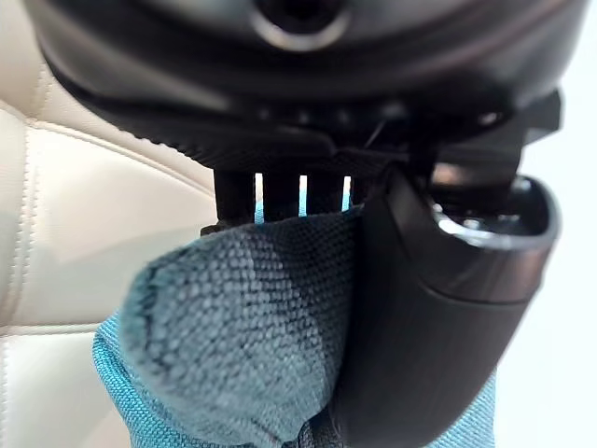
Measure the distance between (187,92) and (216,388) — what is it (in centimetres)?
5.1

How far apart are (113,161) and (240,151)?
29.4 cm

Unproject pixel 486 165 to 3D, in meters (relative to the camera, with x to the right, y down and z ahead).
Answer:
(0.034, -0.014, 0.054)

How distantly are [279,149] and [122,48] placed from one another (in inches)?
1.27

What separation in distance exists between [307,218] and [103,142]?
1.028ft

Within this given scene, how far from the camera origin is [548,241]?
0.155ft

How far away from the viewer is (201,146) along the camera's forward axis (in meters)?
0.06

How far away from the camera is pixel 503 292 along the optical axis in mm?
46

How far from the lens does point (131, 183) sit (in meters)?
0.30

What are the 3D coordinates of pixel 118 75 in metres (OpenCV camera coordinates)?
(-0.032, -0.027, 0.046)

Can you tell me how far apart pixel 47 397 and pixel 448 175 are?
354mm

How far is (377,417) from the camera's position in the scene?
0.201ft

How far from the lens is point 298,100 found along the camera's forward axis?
0.05 m

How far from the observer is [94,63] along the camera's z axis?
44 mm

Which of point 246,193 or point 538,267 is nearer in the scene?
point 538,267

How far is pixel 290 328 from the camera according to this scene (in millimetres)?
54

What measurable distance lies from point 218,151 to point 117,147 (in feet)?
0.97

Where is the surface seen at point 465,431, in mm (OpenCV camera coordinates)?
(47, 59, 84)

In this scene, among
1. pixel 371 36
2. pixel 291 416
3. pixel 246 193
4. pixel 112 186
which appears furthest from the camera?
pixel 112 186

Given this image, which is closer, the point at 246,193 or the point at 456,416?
the point at 456,416

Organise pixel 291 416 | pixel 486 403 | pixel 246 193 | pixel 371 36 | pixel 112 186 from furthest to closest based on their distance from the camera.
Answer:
pixel 112 186 → pixel 246 193 → pixel 486 403 → pixel 291 416 → pixel 371 36

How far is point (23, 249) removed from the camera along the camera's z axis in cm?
22.5
